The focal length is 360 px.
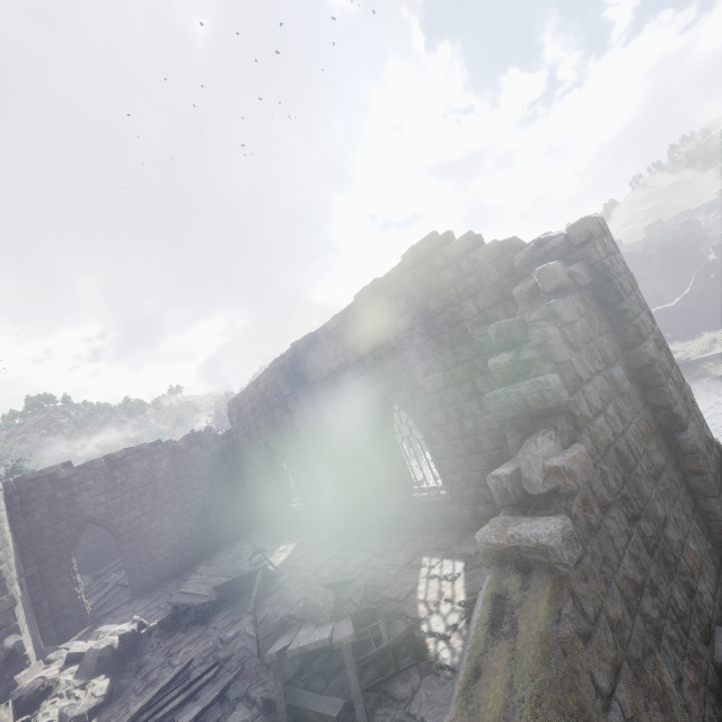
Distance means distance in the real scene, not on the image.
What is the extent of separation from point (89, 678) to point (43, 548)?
28.3 ft

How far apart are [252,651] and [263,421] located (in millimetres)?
9228

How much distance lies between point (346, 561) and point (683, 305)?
42409mm

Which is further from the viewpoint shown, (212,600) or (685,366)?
(685,366)

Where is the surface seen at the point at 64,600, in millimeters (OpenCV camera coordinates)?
(-12234, 9904, 14914)

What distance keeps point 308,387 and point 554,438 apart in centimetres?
995

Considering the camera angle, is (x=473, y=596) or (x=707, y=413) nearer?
(x=473, y=596)

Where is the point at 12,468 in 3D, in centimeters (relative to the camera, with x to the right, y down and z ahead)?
(-3453, 1069, 3581)

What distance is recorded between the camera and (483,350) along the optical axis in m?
7.87

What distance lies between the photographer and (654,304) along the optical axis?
59.7 m

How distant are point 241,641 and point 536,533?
28.8 feet

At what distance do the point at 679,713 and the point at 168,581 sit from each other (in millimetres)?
19217

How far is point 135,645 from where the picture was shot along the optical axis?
34.5ft

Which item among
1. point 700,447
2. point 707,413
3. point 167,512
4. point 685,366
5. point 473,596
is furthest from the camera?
point 685,366

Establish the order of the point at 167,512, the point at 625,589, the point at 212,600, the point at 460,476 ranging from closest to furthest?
the point at 625,589
the point at 460,476
the point at 212,600
the point at 167,512

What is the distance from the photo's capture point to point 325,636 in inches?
233

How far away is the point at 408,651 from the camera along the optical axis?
6086 mm

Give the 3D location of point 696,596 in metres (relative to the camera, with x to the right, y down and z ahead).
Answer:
(4.19, 2.94, 4.51)

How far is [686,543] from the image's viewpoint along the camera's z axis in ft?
15.9

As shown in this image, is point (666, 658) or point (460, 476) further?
point (460, 476)

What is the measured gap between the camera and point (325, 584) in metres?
8.99

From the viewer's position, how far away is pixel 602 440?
4.39 metres

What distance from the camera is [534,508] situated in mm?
3801
